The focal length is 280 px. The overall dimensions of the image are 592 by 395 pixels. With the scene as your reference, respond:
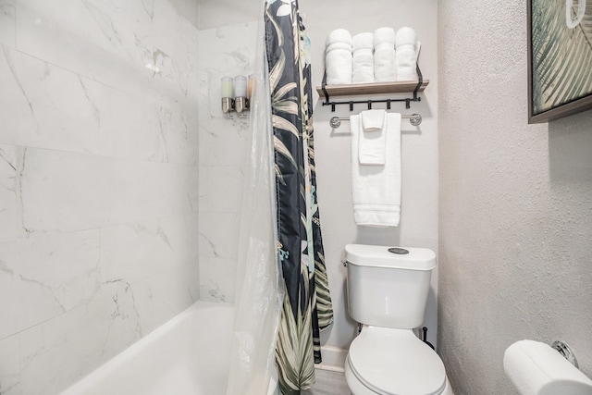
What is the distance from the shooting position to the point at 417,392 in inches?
38.9

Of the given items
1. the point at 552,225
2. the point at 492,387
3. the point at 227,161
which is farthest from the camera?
the point at 227,161

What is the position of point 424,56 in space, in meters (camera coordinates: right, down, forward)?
(0.76, -0.83, 1.64)

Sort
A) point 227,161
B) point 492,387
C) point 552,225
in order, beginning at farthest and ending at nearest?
1. point 227,161
2. point 492,387
3. point 552,225

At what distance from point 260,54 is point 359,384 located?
4.49ft

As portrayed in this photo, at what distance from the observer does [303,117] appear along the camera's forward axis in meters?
1.37

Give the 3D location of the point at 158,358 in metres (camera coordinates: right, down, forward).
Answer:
(-0.70, 0.82, 1.42)

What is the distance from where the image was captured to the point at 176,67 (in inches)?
65.1

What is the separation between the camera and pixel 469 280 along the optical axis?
1196 mm

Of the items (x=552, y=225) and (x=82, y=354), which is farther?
(x=82, y=354)

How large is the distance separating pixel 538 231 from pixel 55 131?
61.2 inches

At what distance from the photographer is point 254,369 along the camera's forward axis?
3.60 ft

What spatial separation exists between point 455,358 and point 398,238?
2.15ft

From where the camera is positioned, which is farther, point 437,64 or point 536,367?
point 437,64

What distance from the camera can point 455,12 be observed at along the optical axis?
132 centimetres

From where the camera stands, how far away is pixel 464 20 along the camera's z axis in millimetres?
1203

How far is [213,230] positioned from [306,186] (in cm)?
81

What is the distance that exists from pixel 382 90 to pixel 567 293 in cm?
131

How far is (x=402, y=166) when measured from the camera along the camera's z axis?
1697mm

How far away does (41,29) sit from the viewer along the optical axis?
0.95 metres

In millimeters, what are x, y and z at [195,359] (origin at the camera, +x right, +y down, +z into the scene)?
(-581, 938, 1614)

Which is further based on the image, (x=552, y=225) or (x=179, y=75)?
(x=179, y=75)

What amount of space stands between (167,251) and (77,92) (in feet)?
2.89
